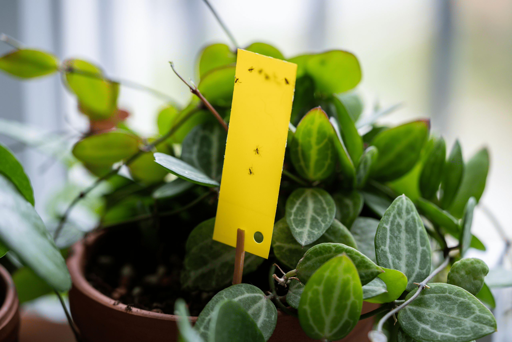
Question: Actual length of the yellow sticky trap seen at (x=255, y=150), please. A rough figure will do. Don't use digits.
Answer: seven centimetres

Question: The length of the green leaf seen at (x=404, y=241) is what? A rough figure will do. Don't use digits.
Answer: three centimetres

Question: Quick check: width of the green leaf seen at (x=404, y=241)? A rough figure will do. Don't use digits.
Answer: two centimetres

